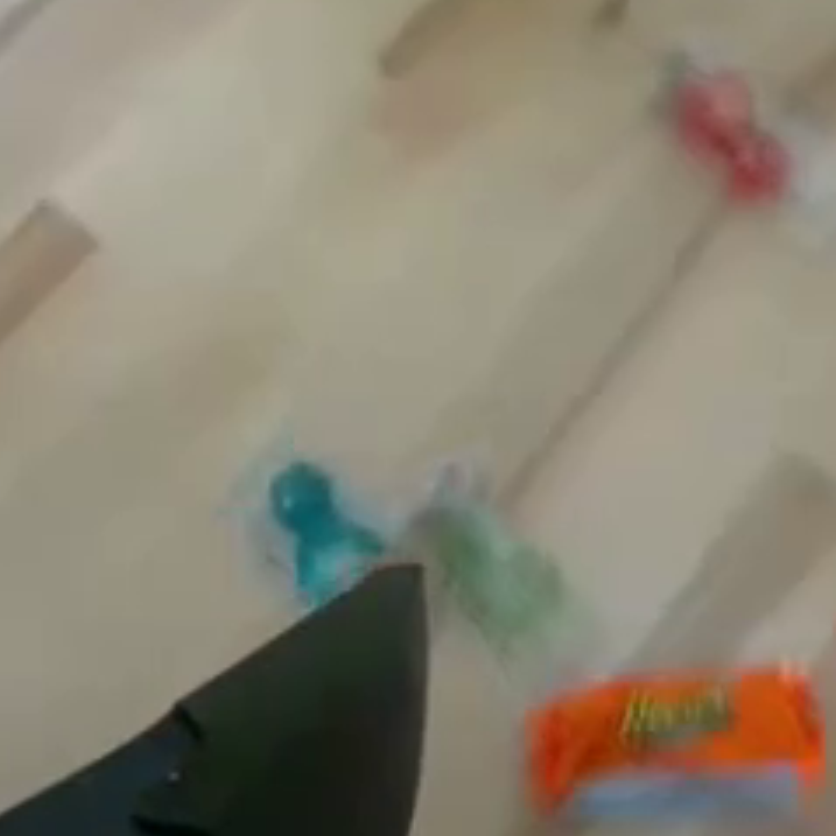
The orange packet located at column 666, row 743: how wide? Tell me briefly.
Roughly 3.7 cm.
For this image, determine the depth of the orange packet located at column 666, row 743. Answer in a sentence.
It's 30.2 cm away.
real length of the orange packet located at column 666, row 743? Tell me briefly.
About 7.8 cm, I think.
